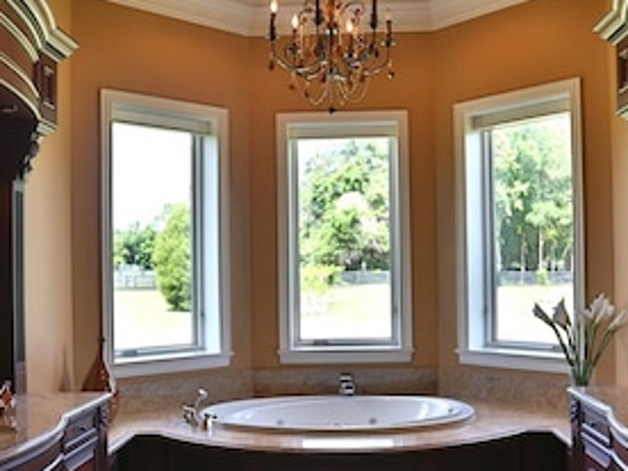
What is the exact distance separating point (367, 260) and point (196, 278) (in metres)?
1.22

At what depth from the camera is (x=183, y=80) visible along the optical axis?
5190 millimetres

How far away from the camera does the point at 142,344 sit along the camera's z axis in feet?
16.5

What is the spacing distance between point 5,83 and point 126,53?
72.4 inches

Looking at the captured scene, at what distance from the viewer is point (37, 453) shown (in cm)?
305

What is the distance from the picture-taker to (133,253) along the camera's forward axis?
5.03 m

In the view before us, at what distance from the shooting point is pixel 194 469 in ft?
14.1

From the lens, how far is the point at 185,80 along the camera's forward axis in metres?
5.20

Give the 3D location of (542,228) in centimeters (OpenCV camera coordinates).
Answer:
(150, -4, 501)

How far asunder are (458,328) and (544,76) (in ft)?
5.73

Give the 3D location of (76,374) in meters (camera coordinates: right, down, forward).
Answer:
(-1.45, 0.85, 4.59)

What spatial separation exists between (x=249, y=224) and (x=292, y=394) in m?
1.24

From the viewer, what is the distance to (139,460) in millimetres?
4480

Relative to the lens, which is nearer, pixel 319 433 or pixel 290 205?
pixel 319 433

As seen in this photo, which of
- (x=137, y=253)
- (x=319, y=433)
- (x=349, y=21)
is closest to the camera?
(x=349, y=21)

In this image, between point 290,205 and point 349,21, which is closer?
point 349,21

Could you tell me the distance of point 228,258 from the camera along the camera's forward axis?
5.26 metres

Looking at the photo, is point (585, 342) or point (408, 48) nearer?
point (585, 342)

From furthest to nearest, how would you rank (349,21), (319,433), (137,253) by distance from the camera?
(137,253) → (319,433) → (349,21)

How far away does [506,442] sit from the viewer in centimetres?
425

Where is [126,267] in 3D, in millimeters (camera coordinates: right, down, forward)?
(-1233, 215, 4987)

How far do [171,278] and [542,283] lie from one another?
8.14 feet

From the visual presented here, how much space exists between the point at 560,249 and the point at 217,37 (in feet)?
8.96
